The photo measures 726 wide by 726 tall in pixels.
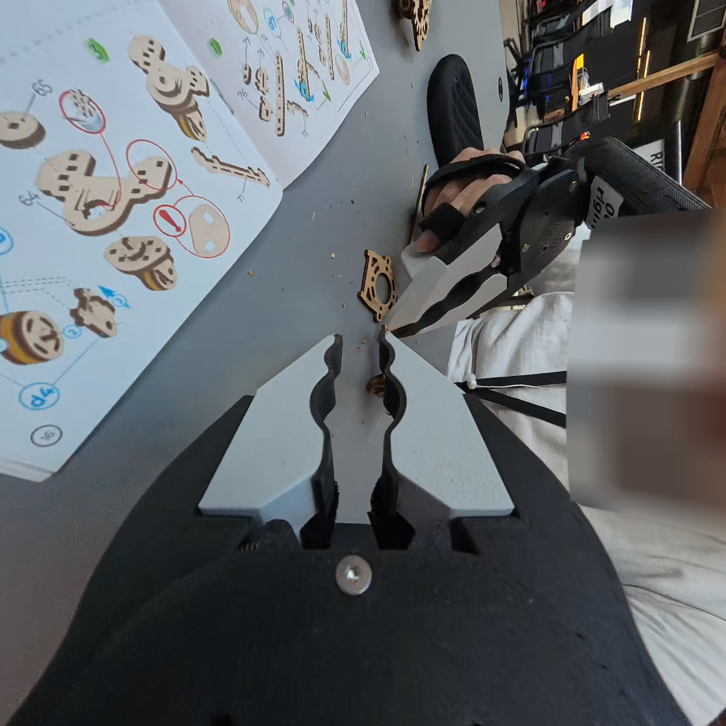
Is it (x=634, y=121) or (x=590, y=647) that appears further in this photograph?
(x=634, y=121)

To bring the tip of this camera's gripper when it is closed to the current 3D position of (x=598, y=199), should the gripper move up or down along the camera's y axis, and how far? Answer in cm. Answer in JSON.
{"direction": "up", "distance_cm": 8.9}

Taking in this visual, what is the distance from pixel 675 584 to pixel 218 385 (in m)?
0.437

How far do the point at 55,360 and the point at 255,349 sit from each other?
0.072 m

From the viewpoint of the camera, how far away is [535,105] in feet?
11.124

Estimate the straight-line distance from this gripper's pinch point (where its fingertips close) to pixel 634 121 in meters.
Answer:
6.771

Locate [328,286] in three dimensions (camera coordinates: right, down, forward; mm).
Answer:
(-22, -49, 192)

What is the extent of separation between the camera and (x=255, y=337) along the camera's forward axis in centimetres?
15.0

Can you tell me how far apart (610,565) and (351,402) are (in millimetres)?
169

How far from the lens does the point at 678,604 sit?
282 millimetres

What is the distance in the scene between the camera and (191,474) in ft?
0.234

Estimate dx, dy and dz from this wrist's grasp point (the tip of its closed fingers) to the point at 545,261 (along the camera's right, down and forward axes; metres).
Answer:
(0.140, -0.063, 0.080)

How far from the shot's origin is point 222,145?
4.81 inches

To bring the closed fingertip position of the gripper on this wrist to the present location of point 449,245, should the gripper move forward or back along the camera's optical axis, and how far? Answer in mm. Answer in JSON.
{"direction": "forward", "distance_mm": 42}

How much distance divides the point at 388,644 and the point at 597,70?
6.165m

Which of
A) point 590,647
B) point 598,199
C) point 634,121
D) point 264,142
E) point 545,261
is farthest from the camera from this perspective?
point 634,121

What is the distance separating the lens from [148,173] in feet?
0.335

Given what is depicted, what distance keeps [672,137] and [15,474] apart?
43.57 inches

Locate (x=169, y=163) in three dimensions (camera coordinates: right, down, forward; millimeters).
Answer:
(-68, -70, 106)

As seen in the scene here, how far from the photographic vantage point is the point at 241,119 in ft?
0.452

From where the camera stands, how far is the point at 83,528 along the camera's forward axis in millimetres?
99

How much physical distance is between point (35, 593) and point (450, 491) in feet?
0.413

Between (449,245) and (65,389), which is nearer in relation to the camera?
(65,389)

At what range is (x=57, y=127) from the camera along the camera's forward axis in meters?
0.085

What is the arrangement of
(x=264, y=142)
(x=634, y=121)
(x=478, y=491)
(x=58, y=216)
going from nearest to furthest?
(x=478, y=491) → (x=58, y=216) → (x=264, y=142) → (x=634, y=121)

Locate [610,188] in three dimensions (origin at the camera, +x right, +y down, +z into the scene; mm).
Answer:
(144, -102, 178)
